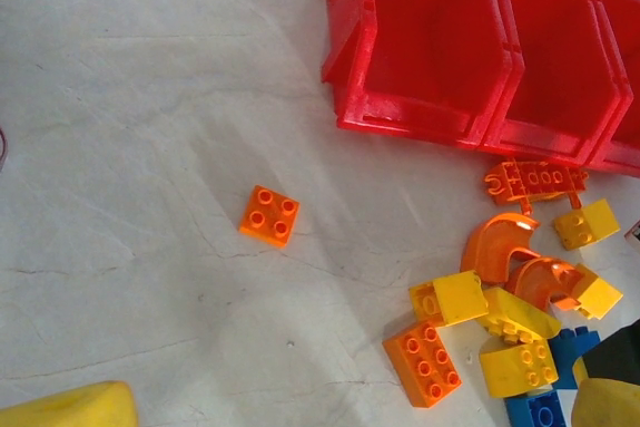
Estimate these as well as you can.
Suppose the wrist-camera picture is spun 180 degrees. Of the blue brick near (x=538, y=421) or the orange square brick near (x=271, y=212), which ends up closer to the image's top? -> the blue brick
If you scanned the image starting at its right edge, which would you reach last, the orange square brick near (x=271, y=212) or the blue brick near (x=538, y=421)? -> the orange square brick
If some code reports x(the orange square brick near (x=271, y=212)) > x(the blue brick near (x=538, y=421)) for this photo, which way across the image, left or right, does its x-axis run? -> left
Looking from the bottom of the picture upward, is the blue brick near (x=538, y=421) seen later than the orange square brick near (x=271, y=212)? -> no
